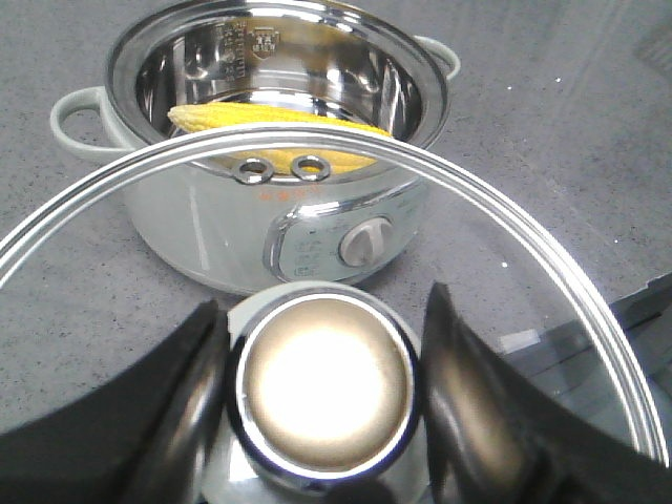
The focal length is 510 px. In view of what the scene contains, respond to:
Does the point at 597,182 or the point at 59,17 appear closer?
the point at 597,182

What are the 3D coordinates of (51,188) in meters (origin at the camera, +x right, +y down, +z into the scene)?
(-0.245, -0.035, 0.446)

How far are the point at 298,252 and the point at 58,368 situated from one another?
178 mm

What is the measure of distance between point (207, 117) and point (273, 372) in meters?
0.314

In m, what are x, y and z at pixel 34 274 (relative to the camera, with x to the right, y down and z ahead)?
(-0.225, 0.034, 0.387)

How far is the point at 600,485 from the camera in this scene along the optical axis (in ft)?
0.199

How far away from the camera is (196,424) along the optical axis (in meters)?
0.092

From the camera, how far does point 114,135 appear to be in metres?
0.321

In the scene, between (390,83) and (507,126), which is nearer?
(390,83)

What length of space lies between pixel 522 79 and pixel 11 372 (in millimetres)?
620

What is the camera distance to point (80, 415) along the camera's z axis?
7.2 centimetres

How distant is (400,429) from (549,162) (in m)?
0.507

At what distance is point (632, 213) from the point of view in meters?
0.509

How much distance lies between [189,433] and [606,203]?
1.711 feet

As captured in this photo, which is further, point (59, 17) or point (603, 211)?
point (59, 17)

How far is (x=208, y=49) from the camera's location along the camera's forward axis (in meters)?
0.432

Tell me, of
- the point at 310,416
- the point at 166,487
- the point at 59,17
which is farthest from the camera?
the point at 59,17

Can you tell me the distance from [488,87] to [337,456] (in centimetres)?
60.9

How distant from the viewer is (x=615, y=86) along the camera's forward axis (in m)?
0.674

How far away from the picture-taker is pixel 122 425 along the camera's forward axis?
2.78 inches

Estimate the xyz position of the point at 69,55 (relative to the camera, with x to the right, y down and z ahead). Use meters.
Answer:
(-0.299, -0.195, 0.582)

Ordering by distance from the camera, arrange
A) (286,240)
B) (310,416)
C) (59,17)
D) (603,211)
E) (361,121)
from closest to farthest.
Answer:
1. (310,416)
2. (286,240)
3. (361,121)
4. (603,211)
5. (59,17)

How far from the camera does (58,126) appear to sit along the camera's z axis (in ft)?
1.036
